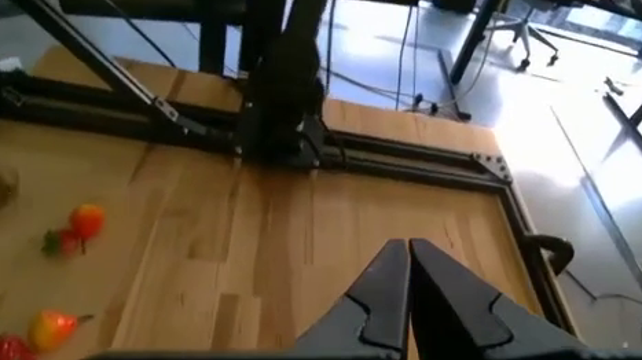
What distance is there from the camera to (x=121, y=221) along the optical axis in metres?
0.534

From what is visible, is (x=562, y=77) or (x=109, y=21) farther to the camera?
(x=562, y=77)

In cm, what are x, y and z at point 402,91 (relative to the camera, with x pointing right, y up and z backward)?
(47.6, 51.4, -254.3)

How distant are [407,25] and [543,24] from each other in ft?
4.273

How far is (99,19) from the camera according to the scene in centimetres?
81.1

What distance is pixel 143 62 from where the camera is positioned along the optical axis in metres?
0.752

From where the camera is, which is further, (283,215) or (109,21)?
(109,21)

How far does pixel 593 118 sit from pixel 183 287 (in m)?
3.169

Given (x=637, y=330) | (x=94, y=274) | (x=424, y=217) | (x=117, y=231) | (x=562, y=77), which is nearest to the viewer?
(x=94, y=274)

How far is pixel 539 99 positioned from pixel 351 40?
134.1 centimetres

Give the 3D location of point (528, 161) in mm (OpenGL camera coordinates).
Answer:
(1149, 102, -2341)

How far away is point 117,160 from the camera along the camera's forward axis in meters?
0.597

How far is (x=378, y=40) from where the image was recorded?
2949mm

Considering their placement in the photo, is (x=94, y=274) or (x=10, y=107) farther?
(x=10, y=107)

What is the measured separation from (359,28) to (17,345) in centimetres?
289.9

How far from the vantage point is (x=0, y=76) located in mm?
584

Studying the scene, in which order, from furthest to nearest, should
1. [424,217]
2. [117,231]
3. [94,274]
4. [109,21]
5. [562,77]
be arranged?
1. [562,77]
2. [109,21]
3. [424,217]
4. [117,231]
5. [94,274]

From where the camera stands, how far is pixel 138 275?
491mm

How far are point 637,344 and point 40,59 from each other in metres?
2.047

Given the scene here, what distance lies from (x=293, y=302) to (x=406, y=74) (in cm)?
240.6

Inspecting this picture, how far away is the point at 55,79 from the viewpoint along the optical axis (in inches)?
26.30

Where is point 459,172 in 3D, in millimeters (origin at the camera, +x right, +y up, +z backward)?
(229, 12, -710)

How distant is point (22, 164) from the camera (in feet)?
1.850
